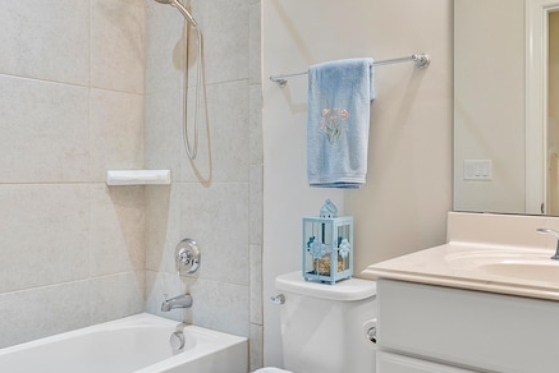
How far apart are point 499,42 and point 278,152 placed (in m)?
0.89

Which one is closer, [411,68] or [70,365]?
[411,68]

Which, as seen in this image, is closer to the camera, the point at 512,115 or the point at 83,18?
the point at 512,115

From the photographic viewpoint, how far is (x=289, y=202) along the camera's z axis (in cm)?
191

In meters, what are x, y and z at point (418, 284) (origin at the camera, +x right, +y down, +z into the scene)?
(0.30, 0.21, 1.05)

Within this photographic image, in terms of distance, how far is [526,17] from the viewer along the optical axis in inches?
55.2

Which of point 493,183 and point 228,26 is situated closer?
point 493,183

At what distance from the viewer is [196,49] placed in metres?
2.20

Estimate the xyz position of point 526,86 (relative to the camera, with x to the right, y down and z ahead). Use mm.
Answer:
(732, -298, 1404)

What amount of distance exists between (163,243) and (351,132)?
1199 mm

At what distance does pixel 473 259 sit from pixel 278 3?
4.12 ft

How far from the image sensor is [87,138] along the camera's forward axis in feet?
7.28

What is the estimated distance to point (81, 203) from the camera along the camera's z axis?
2203mm

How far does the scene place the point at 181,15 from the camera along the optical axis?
2.27 metres

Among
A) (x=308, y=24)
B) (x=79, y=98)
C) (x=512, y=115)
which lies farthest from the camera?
(x=79, y=98)

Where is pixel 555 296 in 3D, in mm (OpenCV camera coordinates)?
(508, 203, 875)

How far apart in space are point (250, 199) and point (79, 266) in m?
0.83

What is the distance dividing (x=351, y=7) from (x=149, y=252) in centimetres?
150

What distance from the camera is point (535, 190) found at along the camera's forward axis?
1383mm

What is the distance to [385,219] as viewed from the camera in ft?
5.50

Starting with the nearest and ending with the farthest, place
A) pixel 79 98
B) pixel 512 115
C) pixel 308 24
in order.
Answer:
pixel 512 115
pixel 308 24
pixel 79 98

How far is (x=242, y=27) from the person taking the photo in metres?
2.05

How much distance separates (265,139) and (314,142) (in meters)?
0.36
